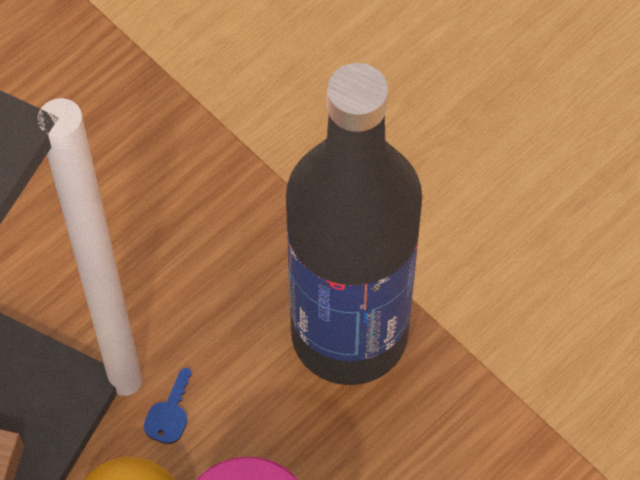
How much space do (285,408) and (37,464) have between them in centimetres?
15.8

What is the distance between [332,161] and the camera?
3.199ft

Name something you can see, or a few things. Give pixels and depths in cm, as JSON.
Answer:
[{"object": "bottle", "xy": [352, 238], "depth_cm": 100.5}]

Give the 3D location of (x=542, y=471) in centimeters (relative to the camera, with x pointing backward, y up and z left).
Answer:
(-115.5, -14.4, -13.8)

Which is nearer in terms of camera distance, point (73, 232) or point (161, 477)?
point (73, 232)

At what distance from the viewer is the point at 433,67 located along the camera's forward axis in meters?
2.194

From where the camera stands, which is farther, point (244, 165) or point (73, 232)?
point (244, 165)

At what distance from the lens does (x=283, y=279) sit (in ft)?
3.982

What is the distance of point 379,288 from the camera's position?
1057mm

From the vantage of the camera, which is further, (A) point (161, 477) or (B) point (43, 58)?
(B) point (43, 58)

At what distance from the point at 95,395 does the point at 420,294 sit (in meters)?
0.934

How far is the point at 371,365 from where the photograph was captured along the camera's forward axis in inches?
45.56

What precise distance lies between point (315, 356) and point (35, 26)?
1.083 feet

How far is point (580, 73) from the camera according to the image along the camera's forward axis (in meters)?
2.190

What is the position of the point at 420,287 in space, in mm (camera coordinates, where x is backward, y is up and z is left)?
(-2066, -53, -112)

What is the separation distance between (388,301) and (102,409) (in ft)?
0.676

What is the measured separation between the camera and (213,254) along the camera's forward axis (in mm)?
1222

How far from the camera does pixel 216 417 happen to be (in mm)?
1171
